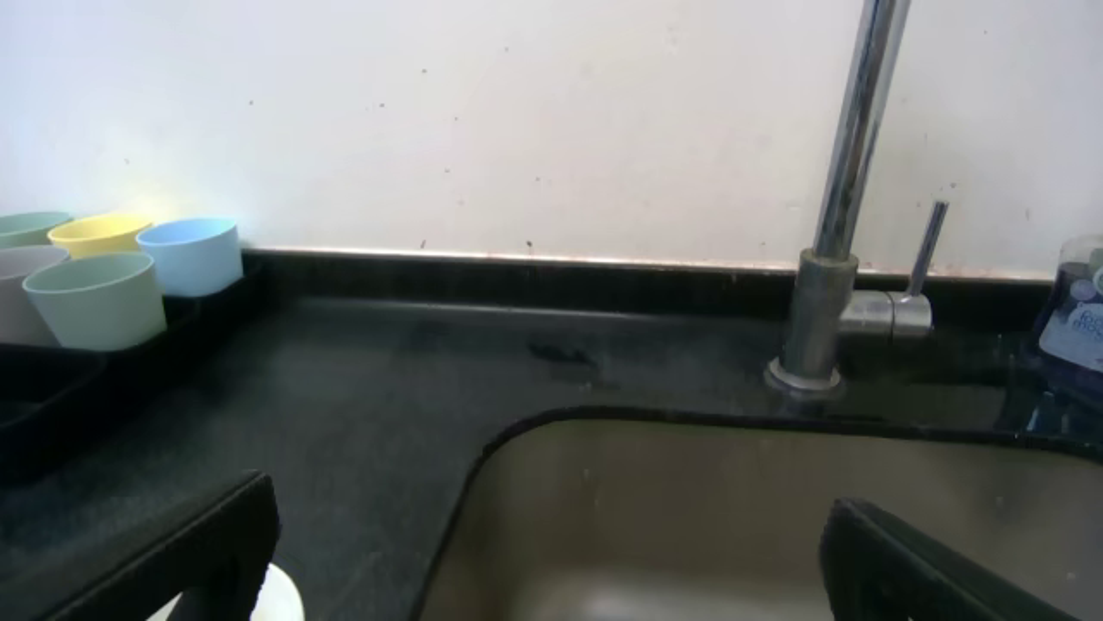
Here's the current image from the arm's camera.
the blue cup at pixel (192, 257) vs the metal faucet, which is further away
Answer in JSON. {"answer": "blue cup"}
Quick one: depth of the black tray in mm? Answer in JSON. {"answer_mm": 334}
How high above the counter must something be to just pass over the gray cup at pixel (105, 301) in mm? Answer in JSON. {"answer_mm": 86}
